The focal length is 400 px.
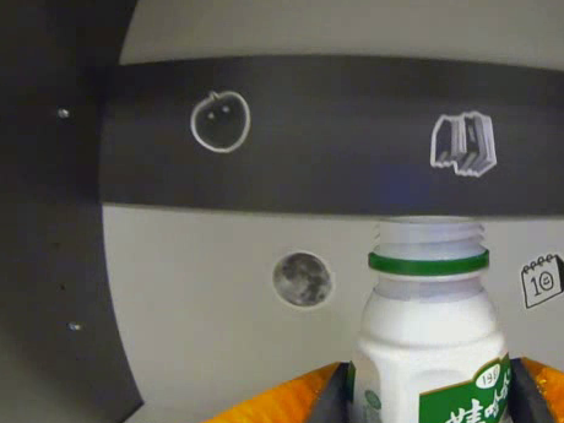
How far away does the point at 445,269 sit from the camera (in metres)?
0.10

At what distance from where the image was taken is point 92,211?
278 mm

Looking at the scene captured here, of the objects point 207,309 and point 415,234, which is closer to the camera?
point 415,234

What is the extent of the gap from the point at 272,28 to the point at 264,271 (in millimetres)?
188

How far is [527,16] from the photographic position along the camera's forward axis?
0.21m

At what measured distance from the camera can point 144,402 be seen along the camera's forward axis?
311 millimetres

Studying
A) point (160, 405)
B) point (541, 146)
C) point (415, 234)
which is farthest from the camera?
point (160, 405)

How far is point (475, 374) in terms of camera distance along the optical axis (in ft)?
0.30

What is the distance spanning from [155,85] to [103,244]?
140 mm

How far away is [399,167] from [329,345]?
0.484ft

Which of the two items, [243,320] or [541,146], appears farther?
[243,320]

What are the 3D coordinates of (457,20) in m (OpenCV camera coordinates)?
(0.112, -0.152, 0.220)

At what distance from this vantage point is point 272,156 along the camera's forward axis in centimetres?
25.4

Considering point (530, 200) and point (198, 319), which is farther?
point (198, 319)

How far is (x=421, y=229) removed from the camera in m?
0.10

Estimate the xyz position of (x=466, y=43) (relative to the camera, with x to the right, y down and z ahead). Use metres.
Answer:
(0.117, -0.130, 0.220)

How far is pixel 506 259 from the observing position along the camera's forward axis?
0.745 feet

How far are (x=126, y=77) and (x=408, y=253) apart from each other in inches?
10.59

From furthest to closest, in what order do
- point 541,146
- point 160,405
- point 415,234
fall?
point 160,405 → point 541,146 → point 415,234

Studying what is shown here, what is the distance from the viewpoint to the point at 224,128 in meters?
0.26

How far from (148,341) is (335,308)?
161mm

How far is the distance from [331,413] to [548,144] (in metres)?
0.23

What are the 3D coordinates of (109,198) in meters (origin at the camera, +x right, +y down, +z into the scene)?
(-0.137, -0.008, 0.287)
